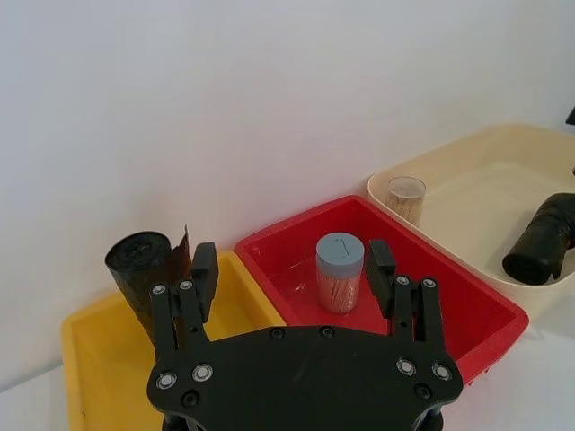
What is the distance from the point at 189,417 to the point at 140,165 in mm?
275

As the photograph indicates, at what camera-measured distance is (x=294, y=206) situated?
449 millimetres

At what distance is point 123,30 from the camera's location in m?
0.266

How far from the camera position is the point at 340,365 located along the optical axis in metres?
0.104

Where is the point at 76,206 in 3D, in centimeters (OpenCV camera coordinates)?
(-18.6, -0.9, 31.1)

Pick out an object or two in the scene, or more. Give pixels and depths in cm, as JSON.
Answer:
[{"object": "bag", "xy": [137, 270], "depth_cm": 24.8}]

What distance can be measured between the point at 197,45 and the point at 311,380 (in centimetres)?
28.9

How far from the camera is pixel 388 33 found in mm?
396

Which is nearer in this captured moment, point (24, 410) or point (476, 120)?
point (24, 410)

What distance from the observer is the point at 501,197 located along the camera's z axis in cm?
56.7

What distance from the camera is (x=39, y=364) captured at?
0.372 meters

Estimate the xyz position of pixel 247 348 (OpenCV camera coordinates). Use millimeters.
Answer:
(-12, 41, 109)

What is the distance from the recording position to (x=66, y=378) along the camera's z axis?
296 millimetres

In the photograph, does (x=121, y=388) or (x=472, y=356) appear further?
(x=121, y=388)

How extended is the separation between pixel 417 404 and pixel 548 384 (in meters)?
0.337

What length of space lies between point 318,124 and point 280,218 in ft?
0.407

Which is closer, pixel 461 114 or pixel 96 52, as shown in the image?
pixel 96 52

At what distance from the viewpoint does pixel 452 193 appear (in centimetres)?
57.7
